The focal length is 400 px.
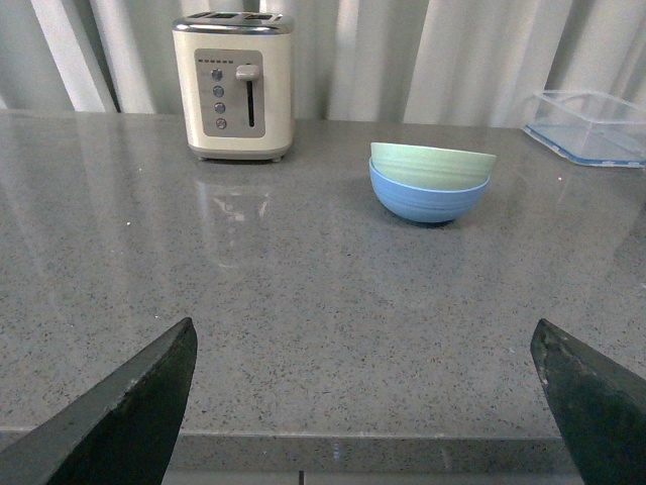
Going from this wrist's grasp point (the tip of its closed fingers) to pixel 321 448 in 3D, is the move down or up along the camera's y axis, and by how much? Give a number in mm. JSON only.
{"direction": "down", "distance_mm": 97}

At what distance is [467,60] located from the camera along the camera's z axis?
0.76 meters

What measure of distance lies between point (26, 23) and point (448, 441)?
0.94m

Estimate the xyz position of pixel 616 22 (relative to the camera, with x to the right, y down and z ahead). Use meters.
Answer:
(0.516, -0.397, 0.704)

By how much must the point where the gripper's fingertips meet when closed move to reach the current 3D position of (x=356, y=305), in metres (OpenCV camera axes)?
(0.019, 0.026, 0.232)

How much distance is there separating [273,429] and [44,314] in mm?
208

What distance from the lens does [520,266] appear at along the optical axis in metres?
0.39

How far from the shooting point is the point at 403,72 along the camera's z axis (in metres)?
0.78

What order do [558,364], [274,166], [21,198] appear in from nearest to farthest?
[558,364] < [21,198] < [274,166]

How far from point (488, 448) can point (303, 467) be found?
0.11 metres

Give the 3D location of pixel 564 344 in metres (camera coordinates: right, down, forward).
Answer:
(0.054, 0.021, 0.089)

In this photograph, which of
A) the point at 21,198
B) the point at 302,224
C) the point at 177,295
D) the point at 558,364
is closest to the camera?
the point at 558,364

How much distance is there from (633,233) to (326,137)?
18.36 inches

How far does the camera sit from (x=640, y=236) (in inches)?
17.88

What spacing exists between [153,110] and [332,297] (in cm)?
65.1

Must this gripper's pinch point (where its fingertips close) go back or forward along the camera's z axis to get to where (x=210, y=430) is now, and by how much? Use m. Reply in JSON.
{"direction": "forward", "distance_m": 0.133}

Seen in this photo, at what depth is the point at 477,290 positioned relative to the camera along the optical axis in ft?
1.17

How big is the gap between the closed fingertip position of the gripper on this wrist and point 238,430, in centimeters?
16.9

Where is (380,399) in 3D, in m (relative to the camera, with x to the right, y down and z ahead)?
(0.037, 0.096, 0.256)

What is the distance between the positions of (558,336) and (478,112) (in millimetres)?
820

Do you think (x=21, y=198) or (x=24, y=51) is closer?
(x=21, y=198)

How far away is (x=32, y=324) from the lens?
0.30 metres

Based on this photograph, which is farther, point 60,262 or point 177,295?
point 60,262

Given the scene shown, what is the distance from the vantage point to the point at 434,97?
31.00 inches

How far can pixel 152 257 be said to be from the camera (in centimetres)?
38.1

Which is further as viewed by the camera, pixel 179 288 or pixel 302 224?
pixel 302 224

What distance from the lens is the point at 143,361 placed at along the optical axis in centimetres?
8.0
